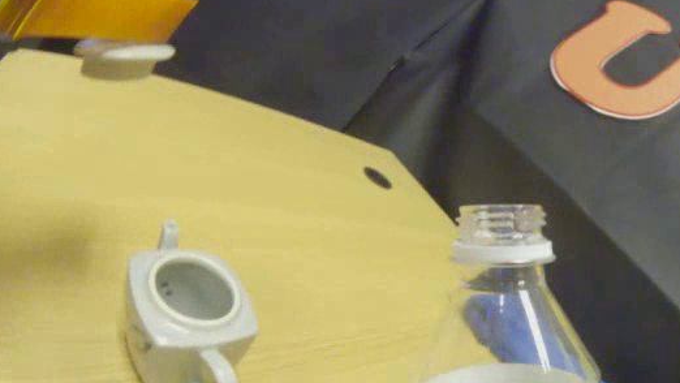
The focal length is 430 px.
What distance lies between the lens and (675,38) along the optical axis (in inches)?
23.23

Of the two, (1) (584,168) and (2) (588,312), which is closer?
(2) (588,312)

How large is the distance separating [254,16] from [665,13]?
89.4 cm

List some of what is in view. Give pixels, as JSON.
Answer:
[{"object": "white lid", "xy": [124, 56]}]

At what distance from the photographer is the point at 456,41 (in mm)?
963

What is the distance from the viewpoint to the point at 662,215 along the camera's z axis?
494 mm

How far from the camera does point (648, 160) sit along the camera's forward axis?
0.543m

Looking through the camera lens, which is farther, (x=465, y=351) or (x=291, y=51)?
(x=291, y=51)

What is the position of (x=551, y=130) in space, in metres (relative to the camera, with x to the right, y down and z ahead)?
(0.372, -0.140, 0.690)

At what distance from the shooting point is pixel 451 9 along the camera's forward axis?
38.60 inches

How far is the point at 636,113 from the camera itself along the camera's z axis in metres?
0.589

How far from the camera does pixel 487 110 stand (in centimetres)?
80.5

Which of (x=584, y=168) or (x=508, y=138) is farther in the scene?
(x=508, y=138)

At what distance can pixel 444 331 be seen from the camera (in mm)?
115

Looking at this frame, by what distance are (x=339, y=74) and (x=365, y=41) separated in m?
0.113

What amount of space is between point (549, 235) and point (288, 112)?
71.8 cm

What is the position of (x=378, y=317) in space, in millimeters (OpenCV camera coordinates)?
(35, 143, 408)

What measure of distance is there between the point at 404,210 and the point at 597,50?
534 millimetres
